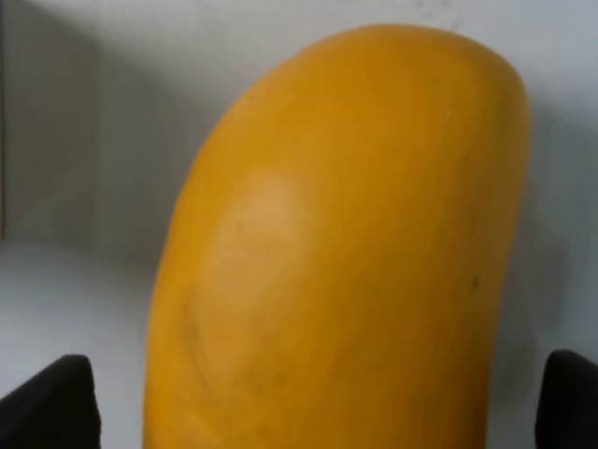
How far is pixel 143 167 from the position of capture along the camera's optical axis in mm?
152

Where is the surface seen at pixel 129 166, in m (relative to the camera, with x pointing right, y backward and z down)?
(-0.046, -0.152, -0.016)

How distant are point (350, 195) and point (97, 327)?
11.3cm

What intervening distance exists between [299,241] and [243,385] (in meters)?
0.02

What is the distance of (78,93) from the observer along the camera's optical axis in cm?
14.8

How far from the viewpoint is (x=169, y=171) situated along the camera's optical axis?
152 millimetres

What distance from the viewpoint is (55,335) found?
0.17 m

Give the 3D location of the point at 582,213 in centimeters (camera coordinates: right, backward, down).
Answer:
(7.3, -14.8, -0.3)

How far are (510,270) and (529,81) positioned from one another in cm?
4.9

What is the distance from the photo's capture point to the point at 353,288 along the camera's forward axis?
80 mm

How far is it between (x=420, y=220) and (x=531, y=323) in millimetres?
92

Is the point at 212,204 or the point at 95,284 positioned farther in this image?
the point at 95,284

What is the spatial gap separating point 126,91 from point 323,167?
85 millimetres

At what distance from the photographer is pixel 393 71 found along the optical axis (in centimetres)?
8.6

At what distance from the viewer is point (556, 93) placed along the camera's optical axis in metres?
0.14

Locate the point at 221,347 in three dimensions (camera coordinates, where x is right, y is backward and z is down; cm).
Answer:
(-1.2, -8.3, 1.8)

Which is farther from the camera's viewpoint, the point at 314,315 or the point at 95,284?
the point at 95,284

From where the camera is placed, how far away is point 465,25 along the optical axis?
0.14 m

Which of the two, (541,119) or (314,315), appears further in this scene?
(541,119)

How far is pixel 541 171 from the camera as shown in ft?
0.48

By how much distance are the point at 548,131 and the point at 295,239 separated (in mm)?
92
